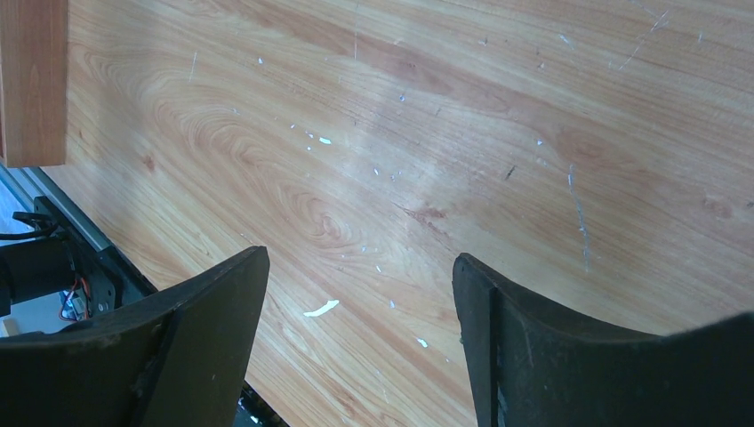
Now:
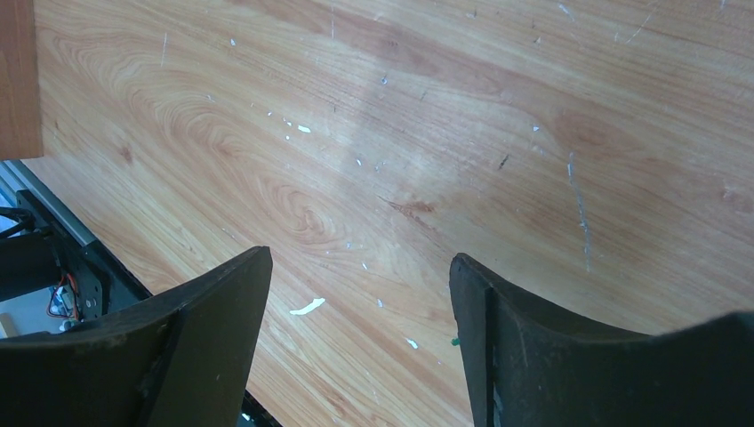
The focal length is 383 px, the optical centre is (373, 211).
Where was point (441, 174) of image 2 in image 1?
[453, 183]
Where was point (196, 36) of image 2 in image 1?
[225, 54]
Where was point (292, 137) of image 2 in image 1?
[313, 148]
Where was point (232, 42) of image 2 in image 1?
[259, 60]
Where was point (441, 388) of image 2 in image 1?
[449, 385]
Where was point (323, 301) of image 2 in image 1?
[337, 302]
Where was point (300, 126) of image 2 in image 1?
[321, 138]
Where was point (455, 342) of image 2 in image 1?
[461, 340]
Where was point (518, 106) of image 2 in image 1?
[524, 122]
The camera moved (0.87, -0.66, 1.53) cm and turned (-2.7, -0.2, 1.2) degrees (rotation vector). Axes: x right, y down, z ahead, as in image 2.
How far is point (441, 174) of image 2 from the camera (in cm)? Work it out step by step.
Same point in image 1: (453, 183)
Lens distortion: small
Without the rotation = (453, 183) rotated by (2.7, 0.2, -1.2) degrees = (454, 163)
Parallax in x = 454 - 441 = 13 px
Pixels from centre = 454 - 373 = 81 px
Depth = (focal length × move right - pixels from centre × move ahead) / parallax = (383 × 0.87 - 81 × 1.53) / 13 = (333.21 - 123.93) / 13 = 209.28 / 13 = 16.1 cm
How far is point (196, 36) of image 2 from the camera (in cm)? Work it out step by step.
Same point in image 1: (225, 54)
Lens distortion: small
Without the rotation = (225, 54) rotated by (2.7, 0.2, -1.2) degrees = (220, 36)
Parallax in x = 220 - 196 = 24 px
Pixels from centre = 220 - 373 = -153 px
Depth = (focal length × move right - pixels from centre × move ahead) / parallax = (383 × 0.87 - (-153) × 1.53) / 24 = (333.21 - (-234.09)) / 24 = 567.3 / 24 = 23.6 cm
